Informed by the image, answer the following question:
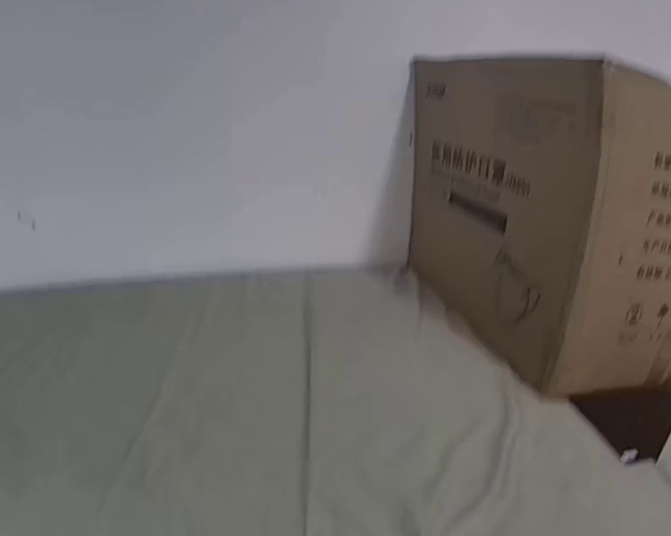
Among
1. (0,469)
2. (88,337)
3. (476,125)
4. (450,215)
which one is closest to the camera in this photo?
(0,469)

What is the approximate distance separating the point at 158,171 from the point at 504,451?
2.860 ft

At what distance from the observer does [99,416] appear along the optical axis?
588 mm

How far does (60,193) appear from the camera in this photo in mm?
985

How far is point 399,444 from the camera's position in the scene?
61.0 cm

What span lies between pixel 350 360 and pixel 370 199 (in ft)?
1.692

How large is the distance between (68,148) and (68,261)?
0.270m

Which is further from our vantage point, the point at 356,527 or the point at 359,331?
the point at 359,331

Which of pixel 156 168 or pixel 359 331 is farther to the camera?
pixel 156 168

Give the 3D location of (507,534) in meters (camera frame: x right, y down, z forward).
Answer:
(0.210, 0.272, 0.484)

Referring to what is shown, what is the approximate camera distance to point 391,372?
30.53 inches

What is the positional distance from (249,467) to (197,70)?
83.1 centimetres

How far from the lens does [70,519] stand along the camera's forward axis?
0.415 meters

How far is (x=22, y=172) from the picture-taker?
942mm

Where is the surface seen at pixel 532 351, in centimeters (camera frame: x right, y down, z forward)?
(33.4, 12.1, 79.6)

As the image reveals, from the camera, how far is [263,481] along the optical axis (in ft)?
1.706

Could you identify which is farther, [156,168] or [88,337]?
[156,168]

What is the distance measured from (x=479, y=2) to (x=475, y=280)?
2.253ft

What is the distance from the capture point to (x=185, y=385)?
685mm

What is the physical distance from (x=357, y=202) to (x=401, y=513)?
0.815 m

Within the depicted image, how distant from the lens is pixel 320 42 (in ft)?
3.479

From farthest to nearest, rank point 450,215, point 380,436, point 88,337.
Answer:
1. point 450,215
2. point 88,337
3. point 380,436

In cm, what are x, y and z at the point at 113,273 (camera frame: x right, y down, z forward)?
(-51.6, 0.4, 107.6)
